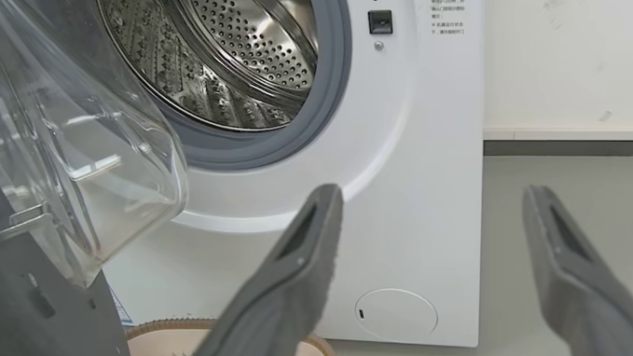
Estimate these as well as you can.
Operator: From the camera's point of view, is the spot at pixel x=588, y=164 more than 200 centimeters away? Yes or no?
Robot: No.
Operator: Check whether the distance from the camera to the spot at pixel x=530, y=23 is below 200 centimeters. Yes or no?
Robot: Yes.
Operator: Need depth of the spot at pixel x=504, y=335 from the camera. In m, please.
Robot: 0.668 meters.
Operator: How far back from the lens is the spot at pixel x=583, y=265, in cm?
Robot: 7.8 centimeters.
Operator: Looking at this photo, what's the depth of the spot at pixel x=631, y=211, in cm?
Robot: 83.3 centimeters.
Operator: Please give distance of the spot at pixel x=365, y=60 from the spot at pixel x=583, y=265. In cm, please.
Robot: 40.8 centimeters.
